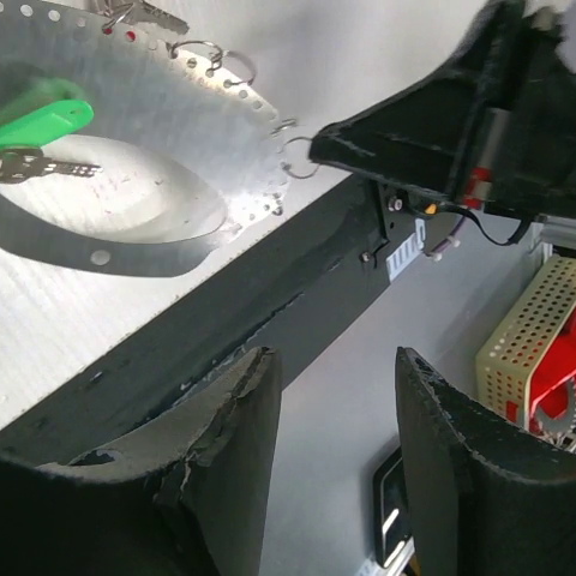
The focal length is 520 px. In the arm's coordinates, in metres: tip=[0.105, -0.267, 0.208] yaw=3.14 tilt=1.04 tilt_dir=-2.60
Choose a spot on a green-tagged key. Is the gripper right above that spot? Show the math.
Green-tagged key: pixel (64, 117)
Going straight down, the gripper lands at: (20, 241)
Error right in the picture ≈ 0.023 m
Error up in the picture ≈ 0.055 m
Picture right, in the arm's axes = (cos(yaw), sin(yaw)) = (cos(3.14), sin(3.14)) = (-1.000, 0.002)
Picture up, in the arm's axes = (-sin(yaw), cos(yaw)) = (-0.002, -1.000)
Move = error right × picture right + error up × picture up = 0.023 × (-1.000, 0.002) + 0.055 × (-0.002, -1.000) = (-0.023, -0.055) m
Goal = tip + move = (0.105, -0.267) + (-0.023, -0.055) = (0.082, -0.322) m
Length of the move = √((-0.023)² + (-0.055)²) = 0.060 m
Lined up (within 0.02 m)? 0.060 ≥ 0.02, so no
